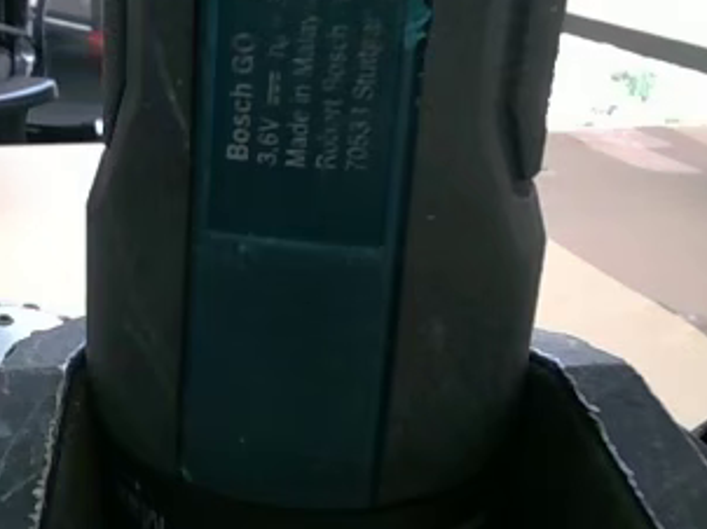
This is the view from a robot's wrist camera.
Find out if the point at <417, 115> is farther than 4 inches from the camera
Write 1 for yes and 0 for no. 0
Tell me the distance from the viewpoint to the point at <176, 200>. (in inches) 2.5 inches
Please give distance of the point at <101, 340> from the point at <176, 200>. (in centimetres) 1.5 centimetres
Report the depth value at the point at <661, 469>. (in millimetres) 67 millimetres
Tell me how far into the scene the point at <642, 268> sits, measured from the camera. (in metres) 0.539 metres
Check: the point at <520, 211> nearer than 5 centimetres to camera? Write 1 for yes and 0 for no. 0
